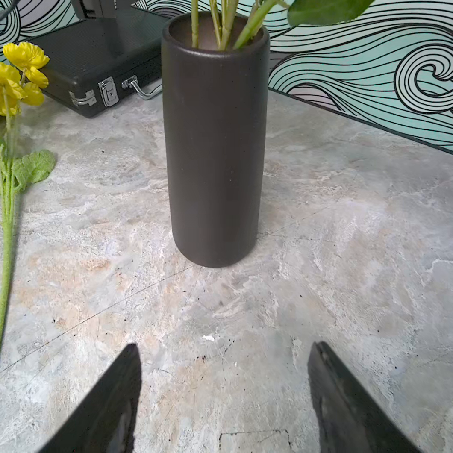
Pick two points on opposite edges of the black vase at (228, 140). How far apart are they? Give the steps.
Physical size: about 8.0 cm
Opposite edges: (165, 138), (264, 142)
Size in pixels = sqrt((264 - 165)^2 + (142 - 138)^2) = 99 px
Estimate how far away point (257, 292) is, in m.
0.307
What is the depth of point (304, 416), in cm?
23.8
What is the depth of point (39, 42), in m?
0.533
